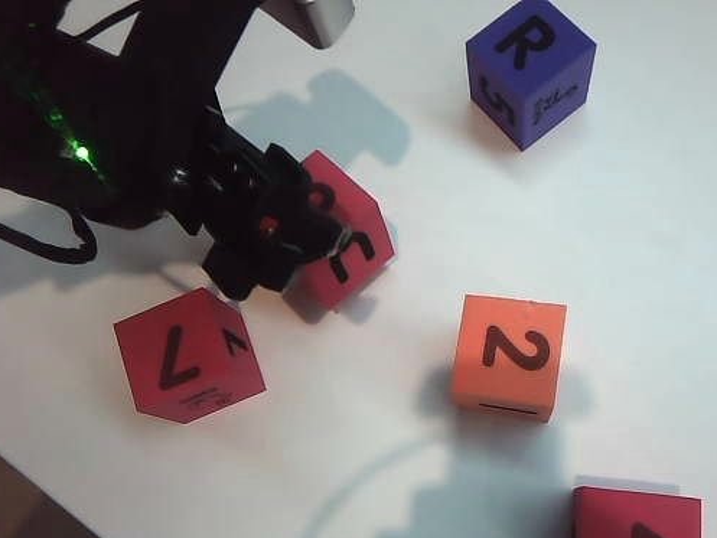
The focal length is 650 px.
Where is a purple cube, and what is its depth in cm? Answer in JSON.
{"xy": [531, 58], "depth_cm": 35.3}
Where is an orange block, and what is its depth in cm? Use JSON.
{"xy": [509, 345], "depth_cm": 31.5}
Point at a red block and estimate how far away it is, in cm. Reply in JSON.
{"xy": [185, 349], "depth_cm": 33.4}
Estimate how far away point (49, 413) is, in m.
0.39
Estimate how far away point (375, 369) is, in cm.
37.2
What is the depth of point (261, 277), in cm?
27.8
